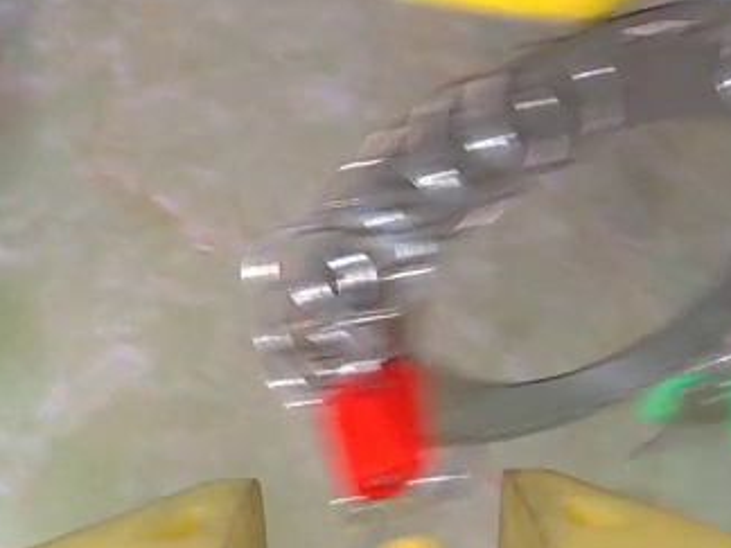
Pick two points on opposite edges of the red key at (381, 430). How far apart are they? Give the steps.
Physical size ≈ 2.1 cm
Endpoints: (326, 436), (427, 425)
Size in pixels = √((427 − 326)² + (436 − 425)²) = 102 px
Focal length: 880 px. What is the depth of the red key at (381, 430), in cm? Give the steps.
Distance from the camera = focal length × physical size / size in pixels = 880 × 2.1 / 102 = 18.1 cm
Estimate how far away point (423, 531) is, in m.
0.30
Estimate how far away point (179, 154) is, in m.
0.41
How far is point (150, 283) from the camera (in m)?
0.37
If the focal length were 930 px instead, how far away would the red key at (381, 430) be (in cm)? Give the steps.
Distance from the camera = focal length × physical size / size in pixels = 930 × 2.1 / 102 = 19.1 cm
